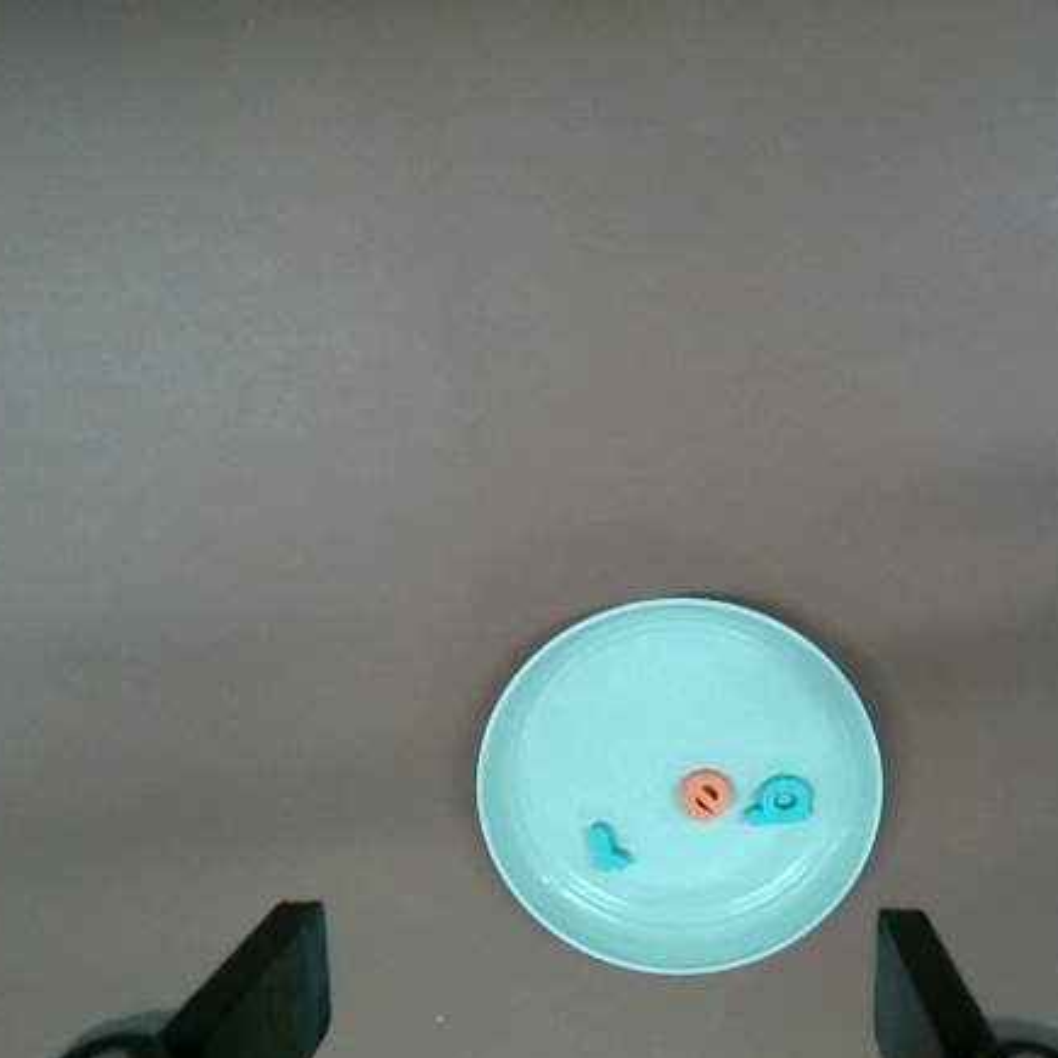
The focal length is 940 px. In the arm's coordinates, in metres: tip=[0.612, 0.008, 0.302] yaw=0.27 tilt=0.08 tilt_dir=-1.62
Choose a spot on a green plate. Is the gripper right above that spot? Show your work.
Green plate: at (618, 718)
Spot straight below the gripper: (657, 603)
Offset right in the picture ≈ -0.020 m
Offset up in the picture ≈ -0.063 m
Picture right, in the arm's axes = (cos(yaw), sin(yaw)) = (cos(0.27), sin(0.27)) = (0.964, 0.267)
Picture up, in the arm's axes = (-sin(yaw), cos(yaw)) = (-0.267, 0.964)
Move = offset right × picture right + offset up × picture up = -0.020 × (0.964, 0.267) + (-0.063) × (-0.267, 0.964) = (-0.002, -0.066) m
Target = tip + move = (0.612, 0.008) + (-0.002, -0.066) = (0.610, -0.058) m
Distance to move = √((-0.002)² + (-0.066)²) = 0.066 m
Lined up (within 0.02 m)? 0.066 ≥ 0.02, so no
